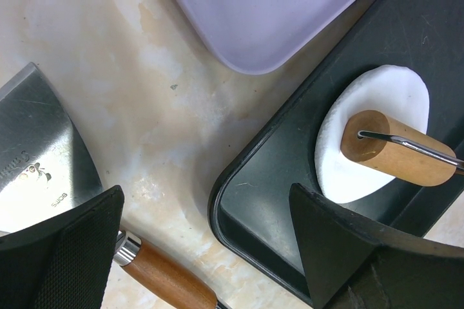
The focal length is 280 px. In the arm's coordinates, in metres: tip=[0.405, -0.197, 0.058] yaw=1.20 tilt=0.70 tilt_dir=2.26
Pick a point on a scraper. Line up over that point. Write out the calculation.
Scraper: pixel (15, 177)
Going straight down, the gripper lands at: (185, 168)
Gap right in the image: about -0.094 m
Gap up in the image: about 0.007 m, ignoring height (the point only appears below the landing spot because of the viewpoint)
Image right, in the arm's axes = (cos(yaw), sin(yaw)) = (cos(1.20), sin(1.20)) = (0.362, 0.932)
Image up, in the arm's axes = (-sin(yaw), cos(yaw)) = (-0.932, 0.362)
Move = gap right * image right + gap up * image up = -0.094 * (0.362, 0.932) + 0.007 * (-0.932, 0.362) = (-0.041, -0.085) m
Target = tip + move = (0.405, -0.197) + (-0.041, -0.085) = (0.364, -0.282) m
Distance to move = sqrt((-0.041)^2 + (-0.085)^2) = 0.094 m
Lined up before the move (within 0.02 m)? 0.094 >= 0.02, so no
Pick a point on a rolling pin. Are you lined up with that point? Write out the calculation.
Rolling pin: pixel (383, 144)
Going straight down, the gripper lands at: (185, 168)
Gap right in the image: about 0.128 m
Gap up in the image: about 0.014 m
Image right, in the arm's axes = (cos(yaw), sin(yaw)) = (cos(1.20), sin(1.20)) = (0.362, 0.932)
Image up, in the arm's axes = (-sin(yaw), cos(yaw)) = (-0.932, 0.362)
Move = gap right * image right + gap up * image up = 0.128 * (0.362, 0.932) + 0.014 * (-0.932, 0.362) = (0.033, 0.124) m
Target = tip + move = (0.405, -0.197) + (0.033, 0.124) = (0.438, -0.073) m
Distance to move = sqrt(0.033^2 + 0.124^2) = 0.128 m
Lined up (within 0.02 m)? 0.128 >= 0.02, so no
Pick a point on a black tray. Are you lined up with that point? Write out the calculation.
Black tray: pixel (415, 33)
Going straight down, the gripper lands at: (185, 168)
Gap right in the image: about 0.201 m
Gap up in the image: about 0.094 m
Image right, in the arm's axes = (cos(yaw), sin(yaw)) = (cos(1.20), sin(1.20)) = (0.362, 0.932)
Image up, in the arm's axes = (-sin(yaw), cos(yaw)) = (-0.932, 0.362)
Move = gap right * image right + gap up * image up = 0.201 * (0.362, 0.932) + 0.094 * (-0.932, 0.362) = (-0.015, 0.221) m
Target = tip + move = (0.405, -0.197) + (-0.015, 0.221) = (0.390, 0.024) m
Distance to move = sqrt((-0.015)^2 + 0.221^2) = 0.222 m
Lined up (within 0.02 m)? 0.222 >= 0.02, so no
